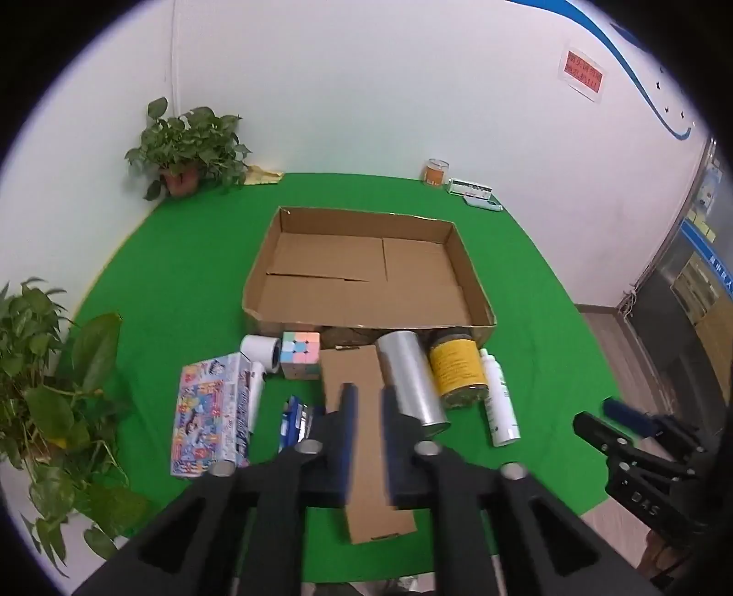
What is the distance between the camera and the blue-and-white packet at pixel 296,420? Give it in cm. Reply in plain English. -> It's about 33.0 cm away.
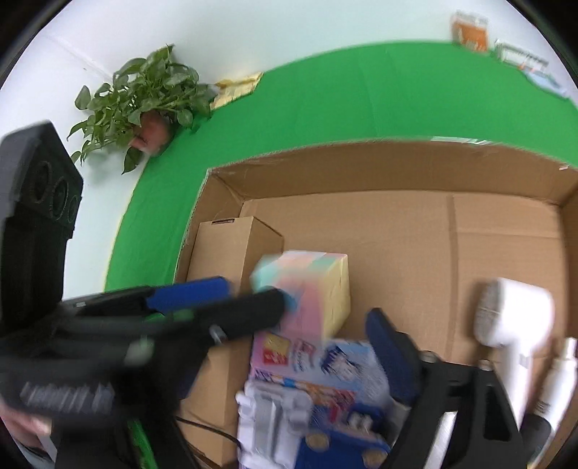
What is the distance between the camera and the spot at 289,243? Give it in cm. Reply in plain English. -> It's about 25.3 cm away.
